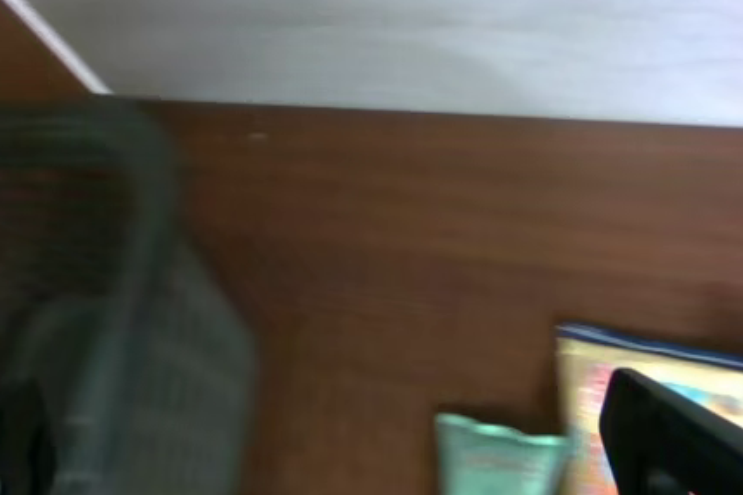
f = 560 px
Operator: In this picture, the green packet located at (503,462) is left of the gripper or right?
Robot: right
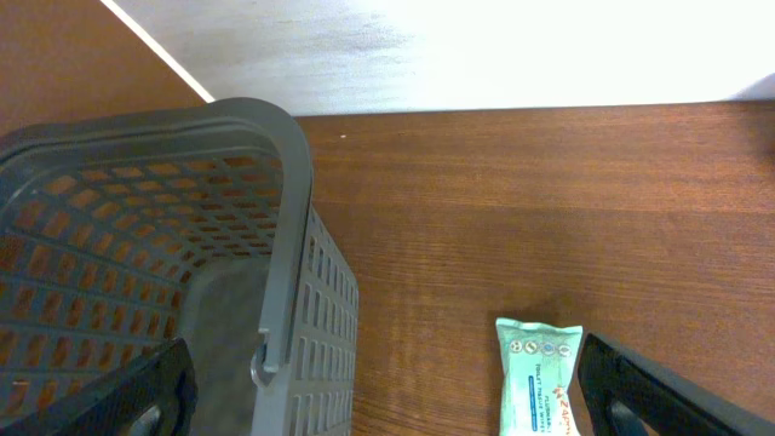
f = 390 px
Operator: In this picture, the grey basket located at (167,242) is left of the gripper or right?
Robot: left
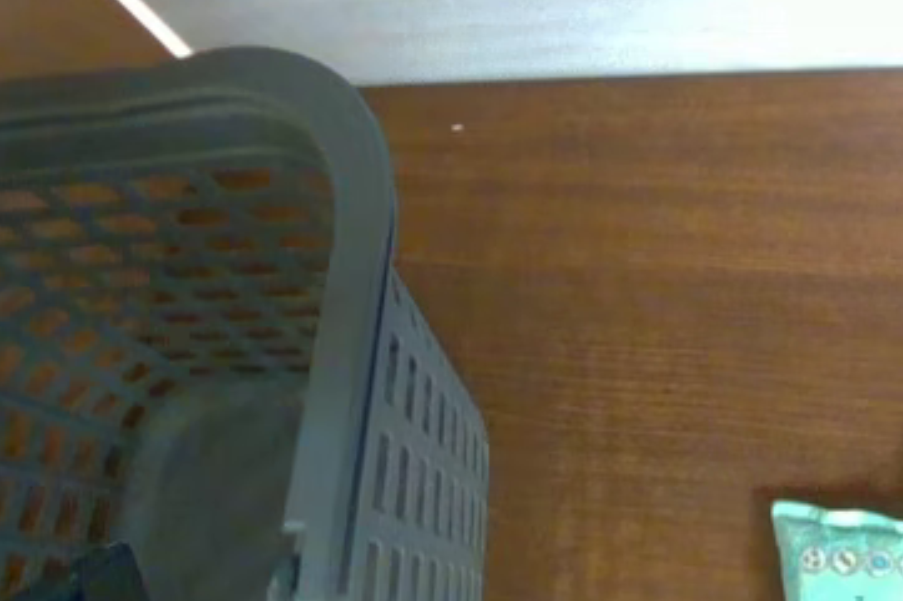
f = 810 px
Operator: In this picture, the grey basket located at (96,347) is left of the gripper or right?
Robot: left
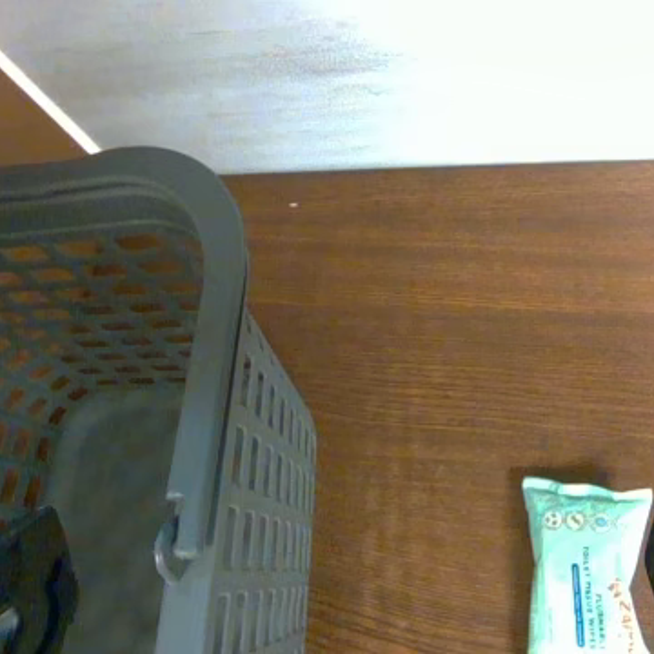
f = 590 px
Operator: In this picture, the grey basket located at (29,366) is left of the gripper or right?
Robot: left
